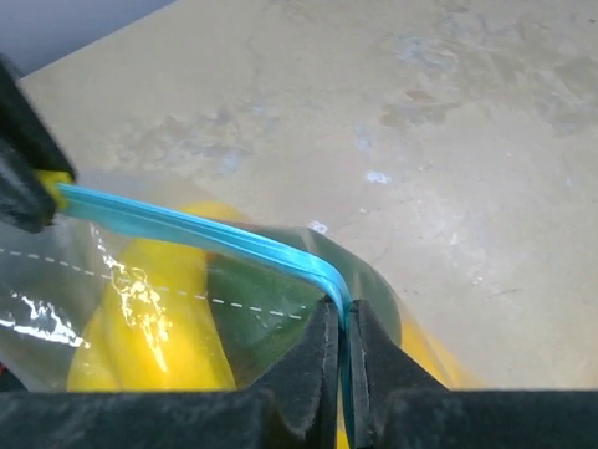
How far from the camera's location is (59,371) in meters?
0.18

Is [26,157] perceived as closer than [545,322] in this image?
Yes

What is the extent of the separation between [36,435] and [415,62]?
52.6 centimetres

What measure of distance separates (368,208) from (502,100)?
16.4 centimetres

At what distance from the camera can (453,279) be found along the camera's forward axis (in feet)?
1.35

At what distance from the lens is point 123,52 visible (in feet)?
1.93

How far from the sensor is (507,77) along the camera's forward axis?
0.49 m

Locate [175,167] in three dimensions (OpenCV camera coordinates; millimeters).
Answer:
(-111, -52, 507)

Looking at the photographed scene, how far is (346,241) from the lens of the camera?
0.44 m

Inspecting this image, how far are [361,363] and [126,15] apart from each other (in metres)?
0.63

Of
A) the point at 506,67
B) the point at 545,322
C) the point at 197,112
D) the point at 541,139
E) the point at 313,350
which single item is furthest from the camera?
the point at 197,112

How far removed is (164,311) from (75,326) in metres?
0.03

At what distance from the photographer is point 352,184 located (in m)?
0.47

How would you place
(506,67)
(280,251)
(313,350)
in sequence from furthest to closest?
(506,67) → (280,251) → (313,350)

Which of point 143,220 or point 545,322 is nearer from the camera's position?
point 143,220

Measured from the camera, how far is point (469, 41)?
51.6 centimetres

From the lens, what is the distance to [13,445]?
0.04 meters

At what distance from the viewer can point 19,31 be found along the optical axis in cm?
59.6

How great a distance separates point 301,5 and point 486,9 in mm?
194

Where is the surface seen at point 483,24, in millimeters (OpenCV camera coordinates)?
(185, -201, 523)

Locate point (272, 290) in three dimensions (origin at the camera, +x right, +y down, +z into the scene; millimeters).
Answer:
(-7, 20, 164)

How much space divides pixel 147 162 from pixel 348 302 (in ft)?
1.36
